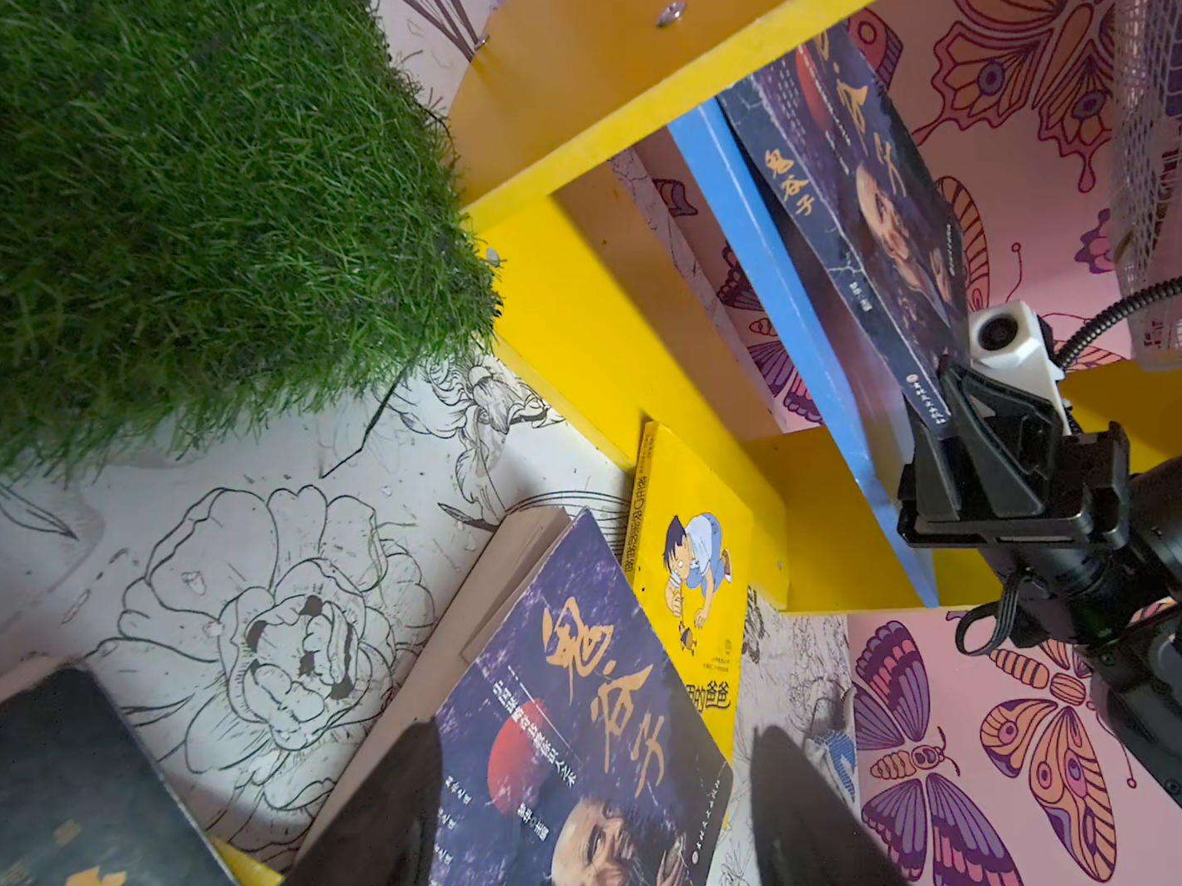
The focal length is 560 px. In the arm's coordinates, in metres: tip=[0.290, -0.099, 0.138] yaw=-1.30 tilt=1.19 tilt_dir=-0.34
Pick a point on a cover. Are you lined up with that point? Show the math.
Cover: at (584, 767)
Going straight down, the gripper lands at: (218, 733)
Offset right in the picture: about 0.141 m
Offset up in the picture: about -0.019 m
Picture right, in the arm's axes = (cos(yaw), sin(yaw)) = (cos(-1.30), sin(-1.30)) = (0.267, -0.964)
Picture up, in the arm's axes = (-sin(yaw), cos(yaw)) = (0.964, 0.267)
Move = offset right * picture right + offset up * picture up = 0.141 * (0.267, -0.964) + (-0.019) * (0.964, 0.267) = (0.019, -0.141) m
Goal = tip + move = (0.290, -0.099) + (0.019, -0.141) = (0.309, -0.240) m
Length of the move = sqrt(0.019^2 + (-0.141)^2) = 0.142 m
Lined up (within 0.02 m)? 0.142 >= 0.02, so no
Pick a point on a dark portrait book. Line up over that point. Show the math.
Dark portrait book: at (11, 833)
Going straight down, the gripper lands at: (218, 733)
Offset right in the picture: about -0.049 m
Offset up in the picture: about -0.012 m
Picture right, in the arm's axes = (cos(yaw), sin(yaw)) = (cos(-1.30), sin(-1.30)) = (0.267, -0.964)
Picture up, in the arm's axes = (-sin(yaw), cos(yaw)) = (0.964, 0.267)
Move = offset right * picture right + offset up * picture up = -0.049 * (0.267, -0.964) + (-0.012) * (0.964, 0.267) = (-0.025, 0.044) m
Goal = tip + move = (0.290, -0.099) + (-0.025, 0.044) = (0.265, -0.055) m
Length of the move = sqrt((-0.025)^2 + 0.044^2) = 0.051 m
Already lined up (within 0.02 m)? 0.051 >= 0.02, so no
